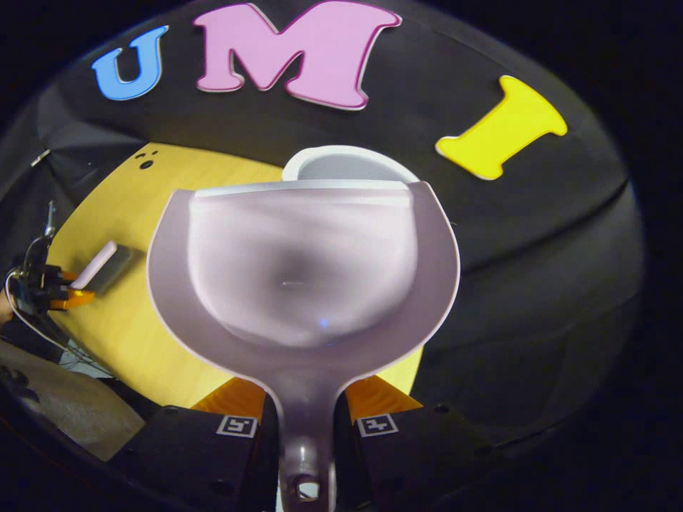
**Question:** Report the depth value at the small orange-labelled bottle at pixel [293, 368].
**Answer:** Small orange-labelled bottle not visible.

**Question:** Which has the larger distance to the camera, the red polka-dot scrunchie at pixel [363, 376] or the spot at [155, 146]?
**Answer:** Not in the image.

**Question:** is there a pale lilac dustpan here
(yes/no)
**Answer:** Yes.

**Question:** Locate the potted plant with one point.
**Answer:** Potted plant not visible.

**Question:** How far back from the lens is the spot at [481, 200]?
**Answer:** 447mm.

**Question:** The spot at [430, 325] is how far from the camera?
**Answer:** 120mm.

